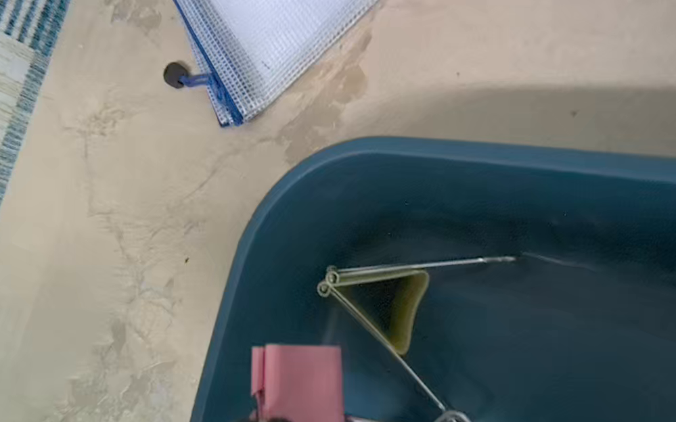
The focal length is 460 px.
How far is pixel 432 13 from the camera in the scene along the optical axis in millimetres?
225

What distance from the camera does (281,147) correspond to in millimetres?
246

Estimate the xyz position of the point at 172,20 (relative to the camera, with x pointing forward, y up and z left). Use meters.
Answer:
(0.319, 0.133, 0.124)

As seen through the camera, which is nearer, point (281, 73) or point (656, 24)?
point (656, 24)

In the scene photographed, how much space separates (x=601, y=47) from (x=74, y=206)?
0.337 m

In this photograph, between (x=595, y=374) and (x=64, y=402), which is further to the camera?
(x=64, y=402)

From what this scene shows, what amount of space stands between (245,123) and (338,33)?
70 mm

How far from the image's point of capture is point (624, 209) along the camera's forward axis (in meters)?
0.135

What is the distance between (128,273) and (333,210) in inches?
6.94

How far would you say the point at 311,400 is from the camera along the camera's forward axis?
0.117m

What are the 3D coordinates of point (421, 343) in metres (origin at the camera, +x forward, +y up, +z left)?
(0.190, -0.048, -0.031)

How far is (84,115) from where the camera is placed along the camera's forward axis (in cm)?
34.6

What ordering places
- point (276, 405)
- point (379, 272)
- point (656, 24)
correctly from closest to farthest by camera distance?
point (276, 405) → point (379, 272) → point (656, 24)

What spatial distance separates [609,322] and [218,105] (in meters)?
0.208

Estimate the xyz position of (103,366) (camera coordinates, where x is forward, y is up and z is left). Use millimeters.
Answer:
(273, -92, 149)

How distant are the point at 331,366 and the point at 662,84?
149 mm

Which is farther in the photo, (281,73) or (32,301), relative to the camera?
(32,301)

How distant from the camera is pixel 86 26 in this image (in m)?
0.377

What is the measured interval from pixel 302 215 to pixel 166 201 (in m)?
0.148

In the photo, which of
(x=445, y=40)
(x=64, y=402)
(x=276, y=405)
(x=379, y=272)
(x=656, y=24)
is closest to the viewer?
(x=276, y=405)

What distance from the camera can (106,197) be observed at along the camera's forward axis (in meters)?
0.309

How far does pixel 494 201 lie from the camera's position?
0.155 m

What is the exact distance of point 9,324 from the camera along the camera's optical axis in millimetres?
334
